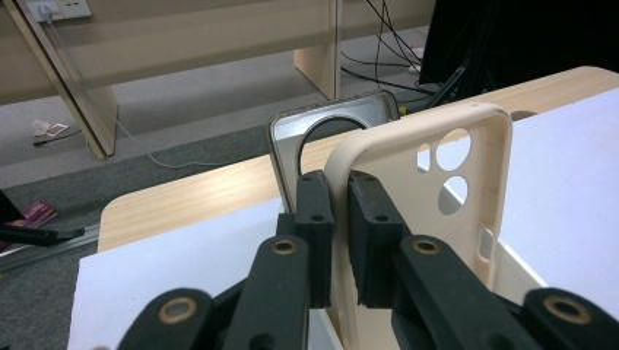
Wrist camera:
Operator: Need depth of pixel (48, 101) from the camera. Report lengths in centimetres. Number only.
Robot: 196.0
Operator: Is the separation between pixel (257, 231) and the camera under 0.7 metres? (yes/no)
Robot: yes
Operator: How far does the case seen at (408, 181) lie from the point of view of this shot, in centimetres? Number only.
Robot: 14.6
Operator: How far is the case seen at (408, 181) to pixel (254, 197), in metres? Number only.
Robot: 0.226
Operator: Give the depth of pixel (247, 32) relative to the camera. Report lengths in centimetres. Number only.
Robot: 143.9
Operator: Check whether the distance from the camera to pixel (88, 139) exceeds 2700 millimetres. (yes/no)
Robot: no
